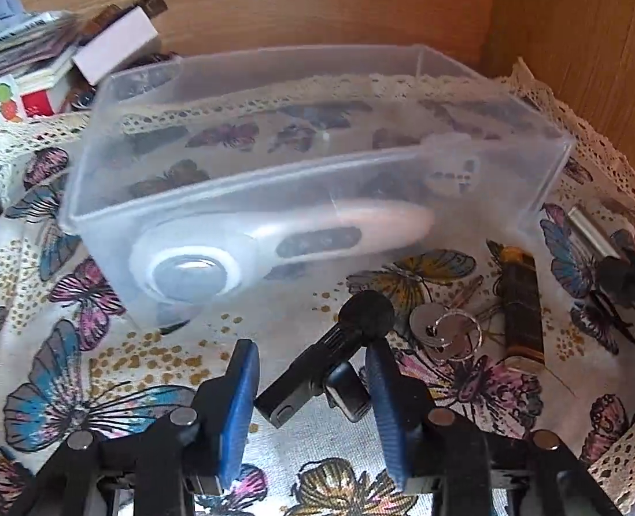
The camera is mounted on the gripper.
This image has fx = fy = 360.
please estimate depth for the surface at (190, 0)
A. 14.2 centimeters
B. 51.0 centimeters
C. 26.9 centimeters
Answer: C
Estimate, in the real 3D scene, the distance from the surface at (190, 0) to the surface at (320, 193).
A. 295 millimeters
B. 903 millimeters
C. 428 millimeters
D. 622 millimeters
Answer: A
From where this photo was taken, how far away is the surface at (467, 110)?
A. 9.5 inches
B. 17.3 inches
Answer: A
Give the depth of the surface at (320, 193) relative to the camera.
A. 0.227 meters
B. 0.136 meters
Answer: B
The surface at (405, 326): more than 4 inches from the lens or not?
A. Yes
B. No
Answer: A
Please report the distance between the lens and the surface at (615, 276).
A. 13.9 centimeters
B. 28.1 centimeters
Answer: A
